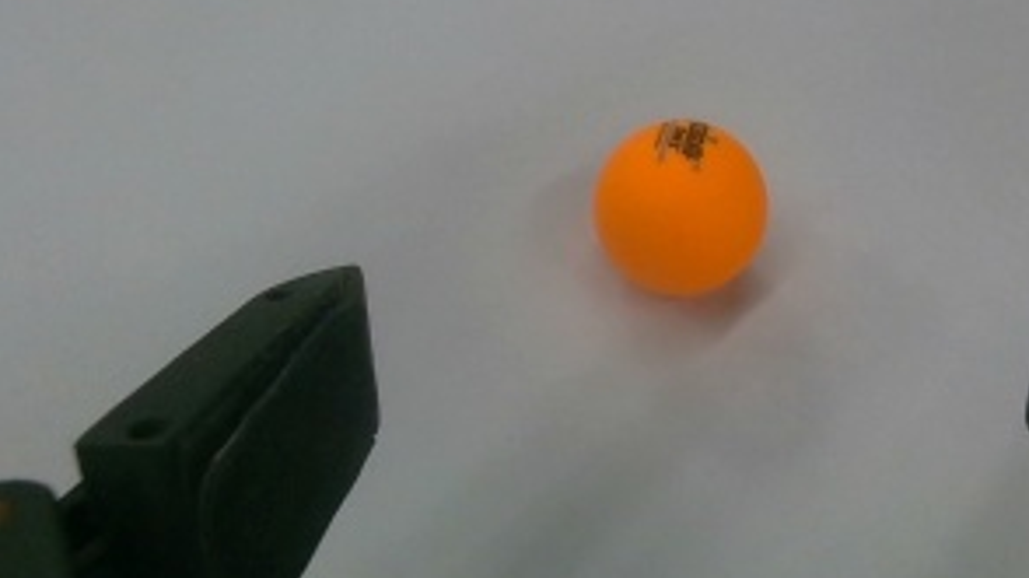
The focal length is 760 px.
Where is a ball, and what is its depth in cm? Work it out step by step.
Position in the image: (680, 208)
Edges: (680, 120), (680, 299)
Size in the image = 299 − 120 = 179 px
True size ≈ 3.9 cm
Distance from the camera = focal length × true size ÷ size in the image = 760 × 3.9 ÷ 179 = 16.6 cm
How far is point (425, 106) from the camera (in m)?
0.217
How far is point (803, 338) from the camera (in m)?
0.183
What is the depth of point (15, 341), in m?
0.167
